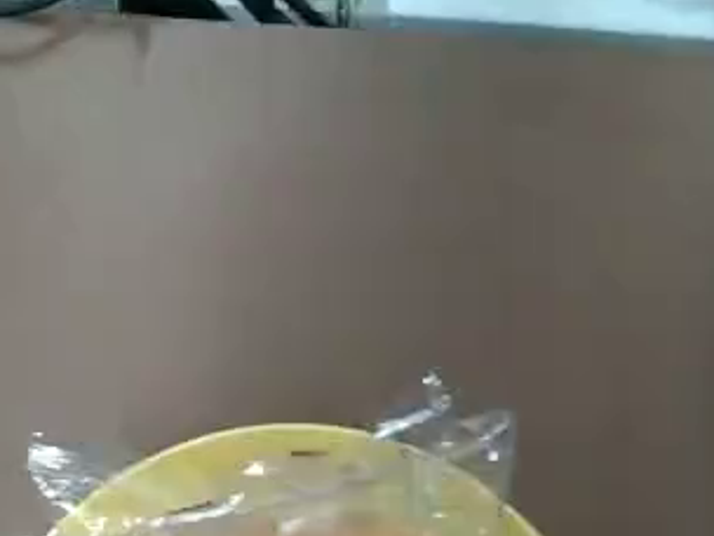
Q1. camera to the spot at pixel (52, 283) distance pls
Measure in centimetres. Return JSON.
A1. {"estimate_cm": 30.2}

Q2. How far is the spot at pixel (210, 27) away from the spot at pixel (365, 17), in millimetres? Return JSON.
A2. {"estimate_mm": 58}

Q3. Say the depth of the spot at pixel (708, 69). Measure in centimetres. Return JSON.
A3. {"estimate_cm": 33.6}

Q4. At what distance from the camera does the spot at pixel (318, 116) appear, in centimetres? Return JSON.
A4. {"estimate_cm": 32.7}

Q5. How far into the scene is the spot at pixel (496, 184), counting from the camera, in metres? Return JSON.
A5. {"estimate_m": 0.319}

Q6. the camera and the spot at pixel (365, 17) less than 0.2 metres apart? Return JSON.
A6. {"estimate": false}

